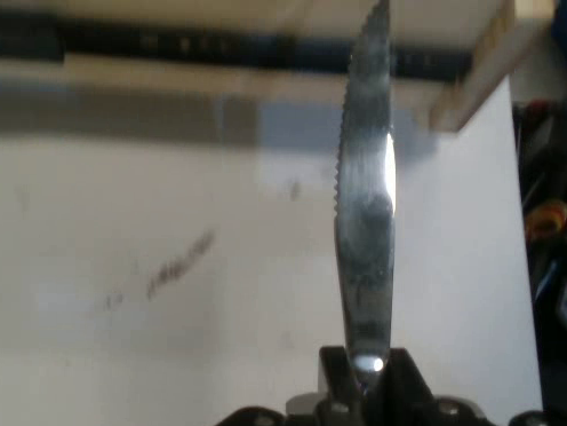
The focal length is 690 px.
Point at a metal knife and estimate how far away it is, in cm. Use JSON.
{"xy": [366, 166], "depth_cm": 17.1}
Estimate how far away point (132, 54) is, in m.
0.328
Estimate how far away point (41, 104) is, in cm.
37.8
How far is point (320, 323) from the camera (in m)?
0.355
